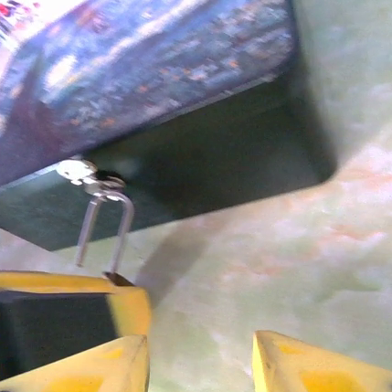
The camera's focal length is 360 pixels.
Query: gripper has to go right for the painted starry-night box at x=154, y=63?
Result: no
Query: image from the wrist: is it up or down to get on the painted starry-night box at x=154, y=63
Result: up
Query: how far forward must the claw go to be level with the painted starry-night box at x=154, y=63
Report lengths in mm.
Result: about 129 millimetres
